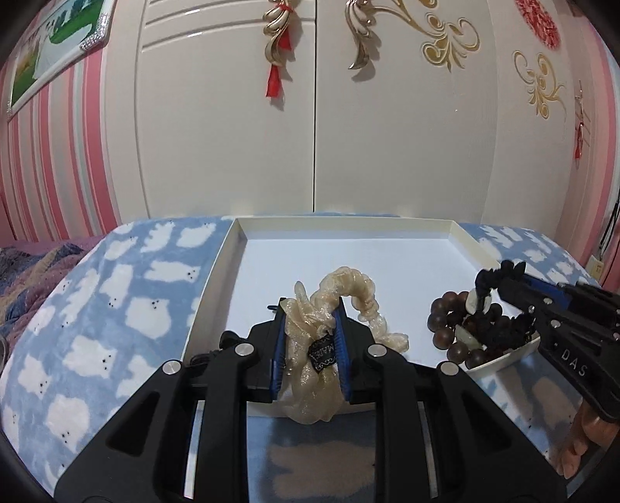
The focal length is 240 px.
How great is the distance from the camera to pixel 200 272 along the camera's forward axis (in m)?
0.255

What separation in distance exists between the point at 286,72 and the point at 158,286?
0.348 metres

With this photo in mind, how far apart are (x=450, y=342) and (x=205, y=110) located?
1.439 ft

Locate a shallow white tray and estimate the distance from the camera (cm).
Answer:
(233,248), 28.0 cm

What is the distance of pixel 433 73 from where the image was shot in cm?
29.5

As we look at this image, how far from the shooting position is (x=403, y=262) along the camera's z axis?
0.942ft

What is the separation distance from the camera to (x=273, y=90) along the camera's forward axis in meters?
0.303

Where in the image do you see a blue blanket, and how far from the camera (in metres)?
[128,302], 0.199 metres

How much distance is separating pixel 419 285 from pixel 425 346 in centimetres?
8.6

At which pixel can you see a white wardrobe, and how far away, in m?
(310, 116), 0.332 m

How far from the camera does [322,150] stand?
0.359 meters

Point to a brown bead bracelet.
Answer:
(450, 329)

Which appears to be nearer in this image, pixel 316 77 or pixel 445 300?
pixel 445 300

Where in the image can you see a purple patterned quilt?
(23, 275)

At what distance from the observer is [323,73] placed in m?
0.295

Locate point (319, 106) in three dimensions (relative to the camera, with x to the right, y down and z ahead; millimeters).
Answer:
(15, -215, 323)

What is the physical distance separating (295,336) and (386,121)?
1.195 ft

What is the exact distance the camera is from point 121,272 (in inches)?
9.46

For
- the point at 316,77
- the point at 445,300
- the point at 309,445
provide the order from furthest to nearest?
the point at 316,77 > the point at 445,300 > the point at 309,445

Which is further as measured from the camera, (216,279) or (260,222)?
(260,222)

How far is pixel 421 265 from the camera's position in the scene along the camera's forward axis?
282 mm

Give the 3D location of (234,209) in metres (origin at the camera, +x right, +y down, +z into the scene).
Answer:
(-0.130, -0.064, 0.398)
